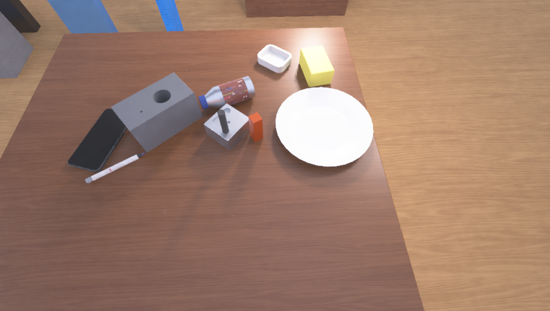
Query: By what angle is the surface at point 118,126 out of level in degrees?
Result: 0
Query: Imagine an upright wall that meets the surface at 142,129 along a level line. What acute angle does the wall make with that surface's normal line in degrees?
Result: 90
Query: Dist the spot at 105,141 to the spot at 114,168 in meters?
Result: 0.073
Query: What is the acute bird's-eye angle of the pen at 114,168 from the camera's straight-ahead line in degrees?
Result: 55
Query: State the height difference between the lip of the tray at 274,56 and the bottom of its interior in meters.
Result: 0.014
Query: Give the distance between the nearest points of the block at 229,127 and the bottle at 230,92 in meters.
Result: 0.012
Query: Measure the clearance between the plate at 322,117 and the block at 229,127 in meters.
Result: 0.053
